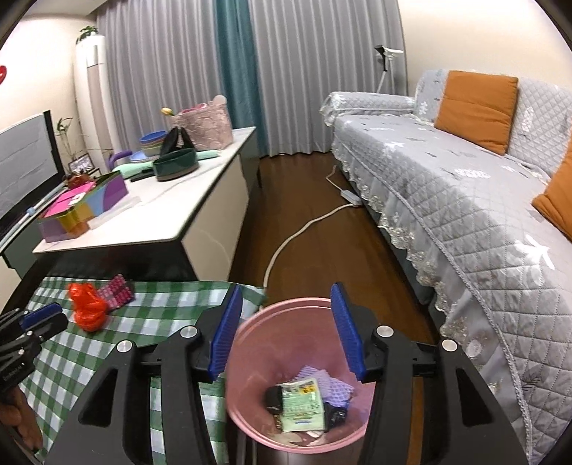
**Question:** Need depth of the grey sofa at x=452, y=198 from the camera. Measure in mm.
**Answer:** 380 mm.

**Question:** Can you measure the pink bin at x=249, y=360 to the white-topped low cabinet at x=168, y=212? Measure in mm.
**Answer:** 312 mm.

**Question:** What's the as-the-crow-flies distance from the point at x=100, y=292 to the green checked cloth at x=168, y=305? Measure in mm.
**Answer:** 158 mm.

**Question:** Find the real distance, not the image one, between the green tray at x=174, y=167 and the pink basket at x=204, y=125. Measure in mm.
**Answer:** 273 mm.

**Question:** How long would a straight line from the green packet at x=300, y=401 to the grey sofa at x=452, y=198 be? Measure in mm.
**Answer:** 523 mm.

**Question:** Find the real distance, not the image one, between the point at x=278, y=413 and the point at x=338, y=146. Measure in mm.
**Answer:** 1426 mm.

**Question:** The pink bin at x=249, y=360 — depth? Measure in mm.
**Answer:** 347 mm.

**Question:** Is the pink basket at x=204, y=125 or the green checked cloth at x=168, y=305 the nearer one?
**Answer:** The green checked cloth.

